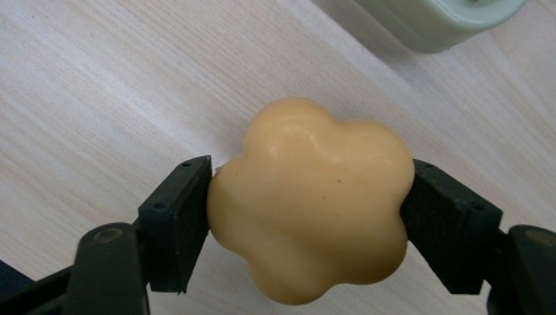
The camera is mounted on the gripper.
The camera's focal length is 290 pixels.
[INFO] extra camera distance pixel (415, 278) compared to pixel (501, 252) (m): 0.090
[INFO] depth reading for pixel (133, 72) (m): 0.137
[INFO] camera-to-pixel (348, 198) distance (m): 0.077
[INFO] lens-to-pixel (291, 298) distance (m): 0.083
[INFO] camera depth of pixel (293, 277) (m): 0.081
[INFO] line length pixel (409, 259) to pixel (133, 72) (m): 0.171
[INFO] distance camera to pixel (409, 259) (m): 0.153
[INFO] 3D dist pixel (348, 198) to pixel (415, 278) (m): 0.111
